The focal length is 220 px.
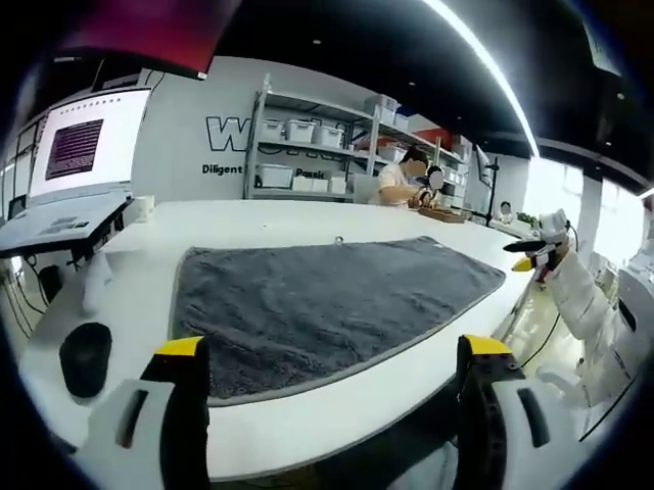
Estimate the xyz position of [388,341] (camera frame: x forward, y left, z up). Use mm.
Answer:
(226, -66, -111)

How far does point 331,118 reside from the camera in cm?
284.7

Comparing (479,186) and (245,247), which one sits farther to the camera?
(479,186)

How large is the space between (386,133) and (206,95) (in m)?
2.75

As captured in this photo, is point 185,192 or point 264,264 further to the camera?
point 185,192

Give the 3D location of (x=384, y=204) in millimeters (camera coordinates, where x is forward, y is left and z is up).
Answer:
(1715, -437, 333)

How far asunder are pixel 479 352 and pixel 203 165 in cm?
291.7

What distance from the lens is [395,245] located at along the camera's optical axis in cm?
60.2

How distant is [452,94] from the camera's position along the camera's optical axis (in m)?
2.60

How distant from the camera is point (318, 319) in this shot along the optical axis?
25.4 cm

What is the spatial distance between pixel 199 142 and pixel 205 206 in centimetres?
197.5

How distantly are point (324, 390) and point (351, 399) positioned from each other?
25 millimetres

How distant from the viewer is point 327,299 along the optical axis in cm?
29.8

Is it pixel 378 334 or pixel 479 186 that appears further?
pixel 479 186

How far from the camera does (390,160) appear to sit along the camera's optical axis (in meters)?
3.03

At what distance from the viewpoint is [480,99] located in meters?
2.42

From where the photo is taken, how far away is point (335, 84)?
106.05 inches

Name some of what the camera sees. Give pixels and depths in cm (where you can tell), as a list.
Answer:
- white table (255,219)
- laptop (72,174)
- dark grey towel (327,301): 29.4 cm
